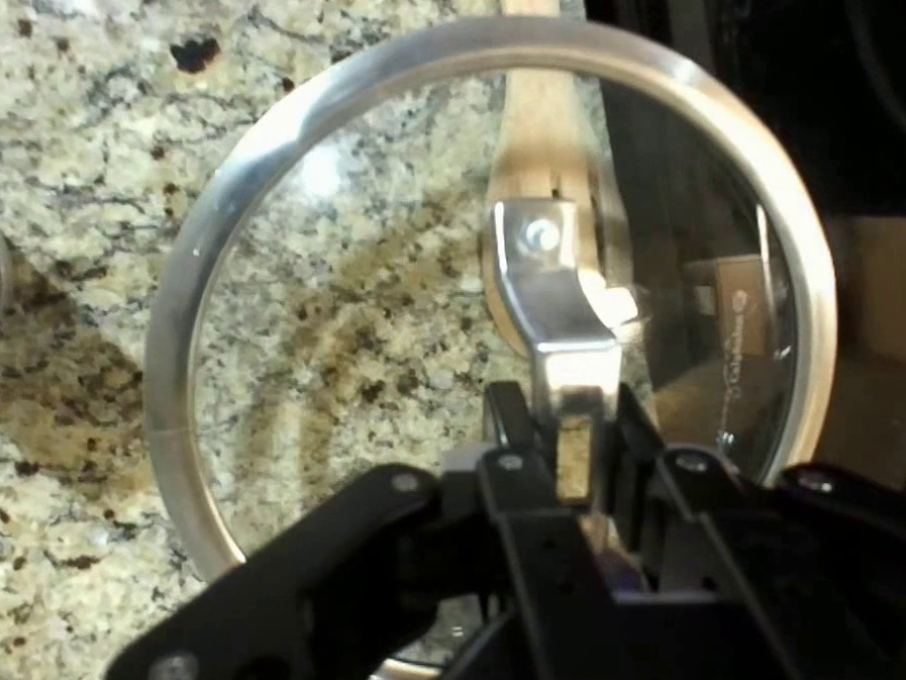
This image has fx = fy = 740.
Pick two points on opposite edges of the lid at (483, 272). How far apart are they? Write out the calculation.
Real size ≈ 16.5 cm
Edges: (150, 330), (815, 216)
Size in the image = √((815 − 150)² + (330 − 216)²) = 675 px
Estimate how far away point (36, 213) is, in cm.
23.1
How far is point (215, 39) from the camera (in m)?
0.23
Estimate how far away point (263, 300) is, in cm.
25.1
